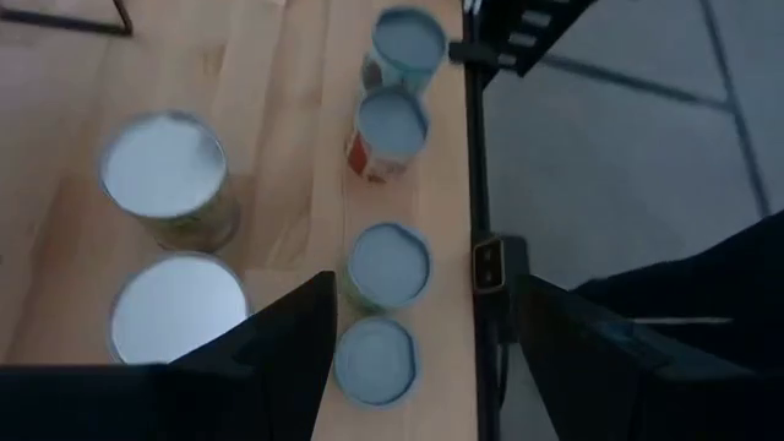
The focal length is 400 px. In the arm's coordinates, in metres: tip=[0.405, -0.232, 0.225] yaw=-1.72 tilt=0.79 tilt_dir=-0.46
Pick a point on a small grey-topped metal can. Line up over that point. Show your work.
Small grey-topped metal can: pixel (385, 277)
Where the gripper would land: (323, 355)
Offset right in the image ≈ 0.034 m
Offset up in the image ≈ 0.051 m
Image right, in the arm's axes = (cos(yaw), sin(yaw)) = (cos(-1.72), sin(-1.72)) = (-0.149, -0.989)
Image up, in the arm's axes = (-sin(yaw), cos(yaw)) = (0.989, -0.149)
Move = offset right · image right + offset up · image up = 0.034 · (-0.149, -0.989) + 0.051 · (0.989, -0.149) = (0.045, -0.041) m
Goal = tip + move = (0.405, -0.232) + (0.045, -0.041) = (0.450, -0.273) m
Length of the move = √(0.045² + (-0.041)²) = 0.061 m
Lined up before moving (within 0.02 m)? 0.061 ≥ 0.02, so no
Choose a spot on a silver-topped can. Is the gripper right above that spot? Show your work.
Silver-topped can: pixel (387, 139)
Where the gripper would land: (323, 355)
Offset right in the image ≈ 0.031 m
Offset up in the image ≈ 0.161 m
Image right, in the arm's axes = (cos(yaw), sin(yaw)) = (cos(-1.72), sin(-1.72)) = (-0.149, -0.989)
Image up, in the arm's axes = (-sin(yaw), cos(yaw)) = (0.989, -0.149)
Move = offset right · image right + offset up · image up = 0.031 · (-0.149, -0.989) + 0.161 · (0.989, -0.149) = (0.155, -0.055) m
Goal = tip + move = (0.405, -0.232) + (0.155, -0.055) = (0.560, -0.287) m
Length of the move = √(0.155² + (-0.055)²) = 0.164 m
Lined up (within 0.02 m)? 0.164 ≥ 0.02, so no
